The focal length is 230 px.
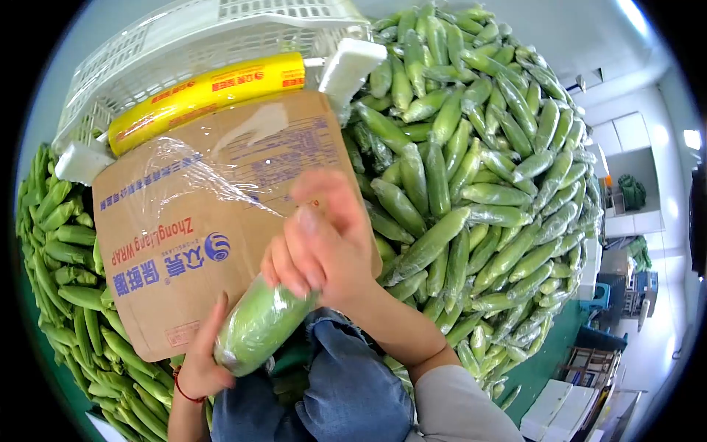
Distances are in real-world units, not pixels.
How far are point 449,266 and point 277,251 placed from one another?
1.871ft

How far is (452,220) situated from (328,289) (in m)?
0.468

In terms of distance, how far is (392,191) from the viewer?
1.734ft

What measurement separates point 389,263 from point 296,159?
0.376 meters

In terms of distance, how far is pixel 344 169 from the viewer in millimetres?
356

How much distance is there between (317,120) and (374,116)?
0.238m

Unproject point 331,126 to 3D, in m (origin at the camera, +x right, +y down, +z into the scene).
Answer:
(-0.048, -0.157, 0.352)

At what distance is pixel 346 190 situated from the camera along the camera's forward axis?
154 millimetres

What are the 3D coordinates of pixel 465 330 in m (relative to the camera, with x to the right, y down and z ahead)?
(0.345, 0.363, 0.630)

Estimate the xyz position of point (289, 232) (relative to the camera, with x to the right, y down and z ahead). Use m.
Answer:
(-0.049, 0.007, 0.150)

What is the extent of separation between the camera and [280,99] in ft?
1.041

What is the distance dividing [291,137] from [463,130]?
0.441 metres

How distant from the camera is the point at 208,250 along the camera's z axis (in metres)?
0.266

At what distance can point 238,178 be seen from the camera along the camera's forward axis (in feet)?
0.944

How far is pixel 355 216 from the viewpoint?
0.537 feet

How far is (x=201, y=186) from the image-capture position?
265mm

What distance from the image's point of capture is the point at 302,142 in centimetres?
33.3

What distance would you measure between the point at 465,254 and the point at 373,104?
490 millimetres
